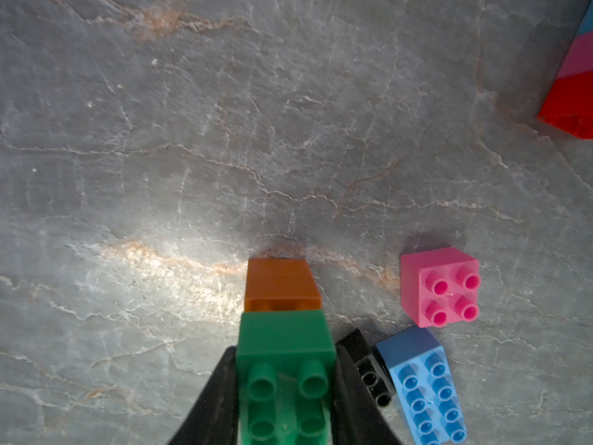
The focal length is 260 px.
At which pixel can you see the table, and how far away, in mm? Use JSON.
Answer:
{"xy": [109, 152], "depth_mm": 114}

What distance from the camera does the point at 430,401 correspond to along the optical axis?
15.5 centimetres

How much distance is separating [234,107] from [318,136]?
0.042 meters

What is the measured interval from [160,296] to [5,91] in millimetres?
108

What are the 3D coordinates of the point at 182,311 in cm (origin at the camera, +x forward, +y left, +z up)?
(13.9, 6.2, -4.5)

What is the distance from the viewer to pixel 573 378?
195mm

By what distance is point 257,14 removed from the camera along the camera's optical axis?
0.110 metres

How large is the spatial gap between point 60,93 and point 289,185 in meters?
0.108

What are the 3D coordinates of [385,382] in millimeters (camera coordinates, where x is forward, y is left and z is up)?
(146, -48, -81)

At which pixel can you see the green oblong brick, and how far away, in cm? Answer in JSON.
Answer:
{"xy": [285, 335], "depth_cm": 8.7}

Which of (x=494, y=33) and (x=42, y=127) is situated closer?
(x=42, y=127)

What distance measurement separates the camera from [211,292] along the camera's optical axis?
13.9 centimetres

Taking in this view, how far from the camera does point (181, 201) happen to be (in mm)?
125

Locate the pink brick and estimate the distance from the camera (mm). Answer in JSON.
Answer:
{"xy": [439, 287], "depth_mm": 135}

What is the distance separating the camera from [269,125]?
0.122 m

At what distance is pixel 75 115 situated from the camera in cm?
10.9

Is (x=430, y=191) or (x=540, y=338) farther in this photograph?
(x=540, y=338)

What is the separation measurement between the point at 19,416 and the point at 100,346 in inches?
2.52

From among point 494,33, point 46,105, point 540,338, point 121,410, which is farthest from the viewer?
point 540,338

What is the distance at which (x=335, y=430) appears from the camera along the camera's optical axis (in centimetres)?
8.3
